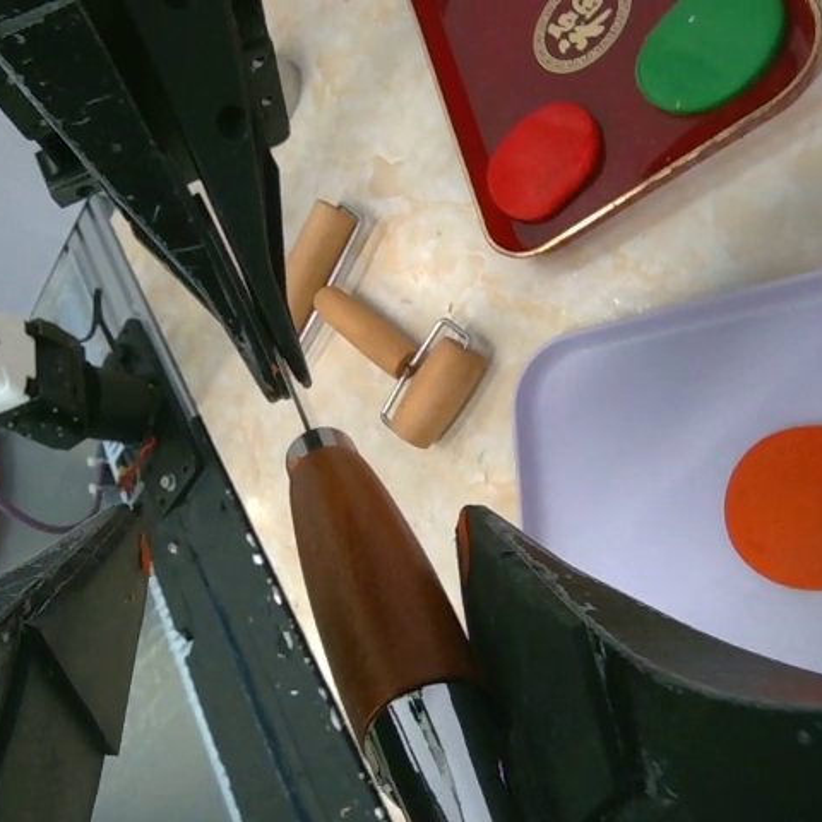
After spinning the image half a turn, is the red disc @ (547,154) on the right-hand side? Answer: no
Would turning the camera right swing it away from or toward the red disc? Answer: toward
